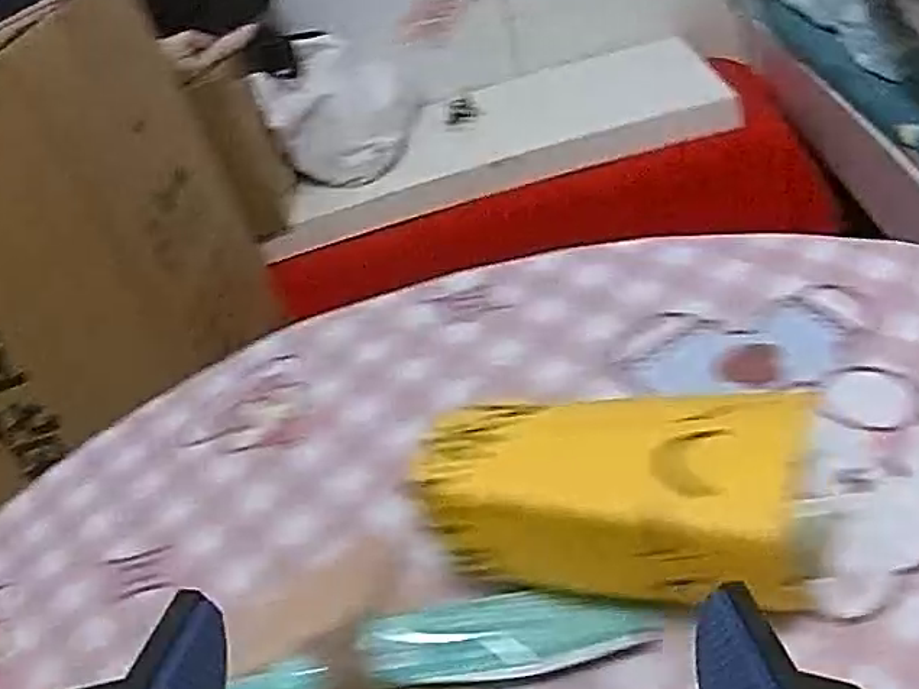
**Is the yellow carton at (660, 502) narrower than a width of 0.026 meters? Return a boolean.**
False

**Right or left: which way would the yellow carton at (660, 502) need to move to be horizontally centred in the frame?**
left

